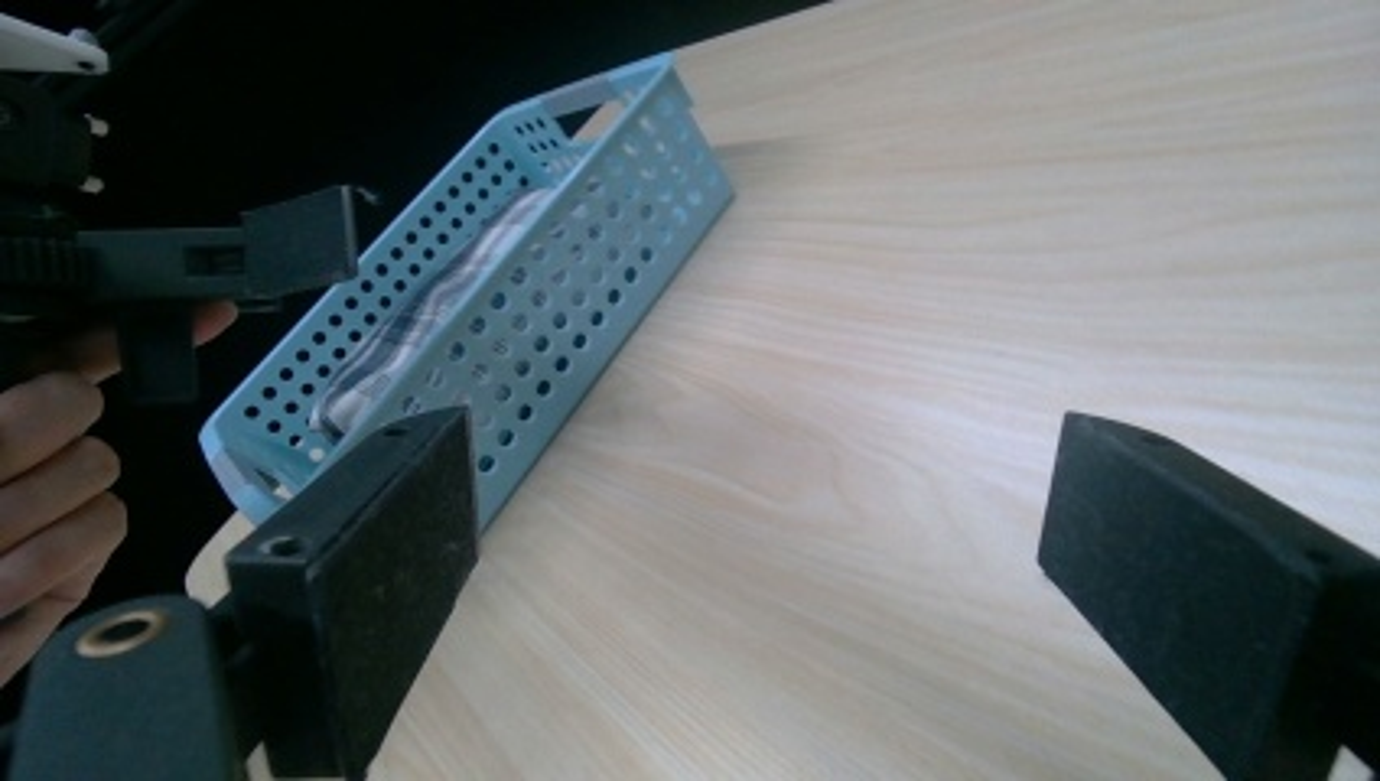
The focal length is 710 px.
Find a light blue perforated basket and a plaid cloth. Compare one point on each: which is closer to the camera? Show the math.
Light blue perforated basket: at (519, 349), depth: about 33.2 cm
Plaid cloth: at (395, 340), depth: about 41.7 cm
Comparison: 33.2 < 41.7
Closer to the camera: light blue perforated basket
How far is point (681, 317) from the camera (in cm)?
36.2
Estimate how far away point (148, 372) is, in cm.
20.7
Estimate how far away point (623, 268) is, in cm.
36.3
